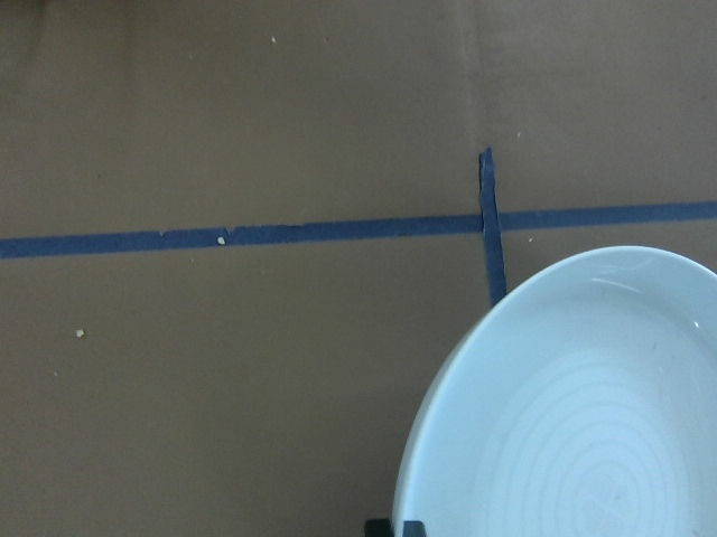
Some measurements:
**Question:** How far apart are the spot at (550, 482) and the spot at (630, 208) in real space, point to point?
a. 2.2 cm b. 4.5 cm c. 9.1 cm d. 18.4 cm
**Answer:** d. 18.4 cm

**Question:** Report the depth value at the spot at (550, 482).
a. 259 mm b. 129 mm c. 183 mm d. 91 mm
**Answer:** c. 183 mm

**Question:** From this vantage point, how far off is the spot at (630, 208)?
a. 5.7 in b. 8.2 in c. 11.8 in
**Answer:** c. 11.8 in

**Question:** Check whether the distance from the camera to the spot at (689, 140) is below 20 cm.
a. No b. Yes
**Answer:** a. No

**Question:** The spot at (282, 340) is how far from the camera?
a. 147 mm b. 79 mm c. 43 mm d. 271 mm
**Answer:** d. 271 mm

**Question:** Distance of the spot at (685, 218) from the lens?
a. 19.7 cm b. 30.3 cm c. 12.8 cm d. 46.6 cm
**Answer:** b. 30.3 cm

